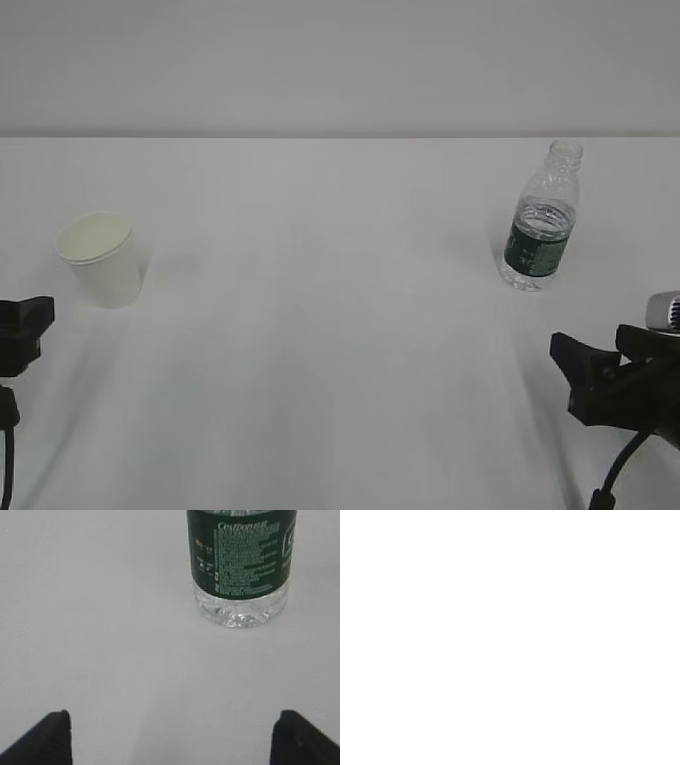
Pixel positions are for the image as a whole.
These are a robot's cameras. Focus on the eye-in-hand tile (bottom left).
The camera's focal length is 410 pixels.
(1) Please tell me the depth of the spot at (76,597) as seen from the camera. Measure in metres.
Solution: 0.291 m
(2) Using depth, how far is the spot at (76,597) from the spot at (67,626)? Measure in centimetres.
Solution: 2.9 cm
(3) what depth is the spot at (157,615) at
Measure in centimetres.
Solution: 26.9 cm
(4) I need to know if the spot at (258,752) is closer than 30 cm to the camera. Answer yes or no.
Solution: yes
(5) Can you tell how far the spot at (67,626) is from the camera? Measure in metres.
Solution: 0.270 m
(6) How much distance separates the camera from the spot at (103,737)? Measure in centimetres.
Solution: 21.0 cm
